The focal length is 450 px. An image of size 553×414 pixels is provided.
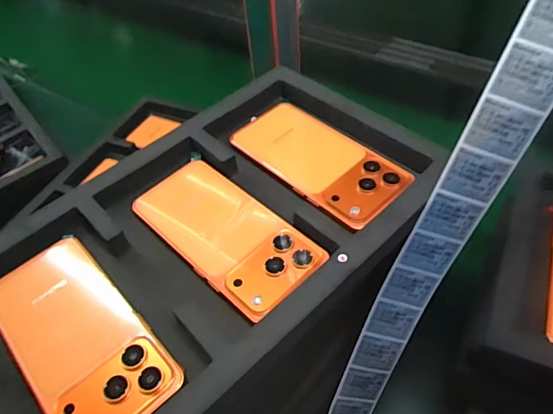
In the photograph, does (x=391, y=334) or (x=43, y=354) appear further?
(x=391, y=334)

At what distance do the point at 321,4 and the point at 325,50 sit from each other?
23.48 inches

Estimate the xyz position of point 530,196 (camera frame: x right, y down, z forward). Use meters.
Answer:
(0.237, -0.010, 0.420)

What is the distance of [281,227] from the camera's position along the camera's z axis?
1.142 ft

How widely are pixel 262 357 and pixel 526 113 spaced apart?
23.8cm

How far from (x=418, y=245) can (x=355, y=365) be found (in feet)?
0.436

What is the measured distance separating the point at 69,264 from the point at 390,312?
0.266 metres

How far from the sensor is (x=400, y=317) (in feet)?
1.304

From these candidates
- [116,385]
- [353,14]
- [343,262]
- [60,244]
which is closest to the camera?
[116,385]

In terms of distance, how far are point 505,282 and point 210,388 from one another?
0.820 ft

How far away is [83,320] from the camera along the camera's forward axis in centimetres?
33.7

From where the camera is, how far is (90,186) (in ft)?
1.218

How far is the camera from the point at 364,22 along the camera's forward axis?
1.427 metres

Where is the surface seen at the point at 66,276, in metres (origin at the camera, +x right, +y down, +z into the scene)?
(-0.157, 0.052, 0.336)

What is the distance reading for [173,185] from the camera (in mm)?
391

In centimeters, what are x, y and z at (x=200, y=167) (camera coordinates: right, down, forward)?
(-6.8, -3.5, 39.9)

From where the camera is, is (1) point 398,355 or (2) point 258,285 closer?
(2) point 258,285

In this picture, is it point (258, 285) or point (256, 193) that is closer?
point (258, 285)

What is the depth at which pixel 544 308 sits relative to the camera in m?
0.361

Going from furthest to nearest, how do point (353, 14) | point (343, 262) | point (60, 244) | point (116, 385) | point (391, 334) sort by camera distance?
point (353, 14)
point (391, 334)
point (60, 244)
point (343, 262)
point (116, 385)

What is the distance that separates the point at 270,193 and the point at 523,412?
298 mm

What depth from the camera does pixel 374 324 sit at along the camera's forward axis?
1.306ft

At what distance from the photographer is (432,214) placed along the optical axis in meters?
0.347
